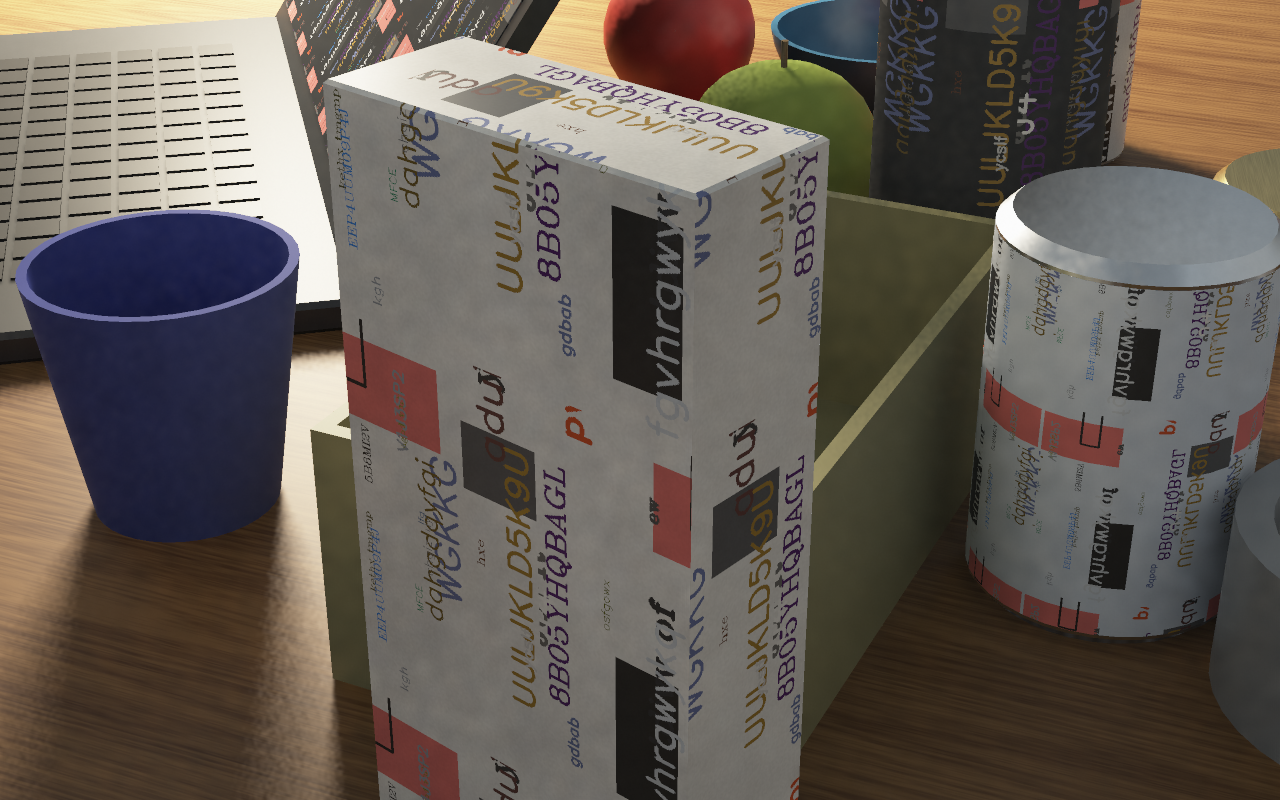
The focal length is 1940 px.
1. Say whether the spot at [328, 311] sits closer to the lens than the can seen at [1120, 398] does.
no
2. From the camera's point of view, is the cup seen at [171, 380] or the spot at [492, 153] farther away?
cup seen at [171, 380]
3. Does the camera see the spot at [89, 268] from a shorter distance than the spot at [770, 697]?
no
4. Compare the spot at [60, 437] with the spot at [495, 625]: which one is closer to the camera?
spot at [495, 625]
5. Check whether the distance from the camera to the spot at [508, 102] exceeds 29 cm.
yes
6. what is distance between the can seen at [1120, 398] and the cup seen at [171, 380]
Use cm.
25.1
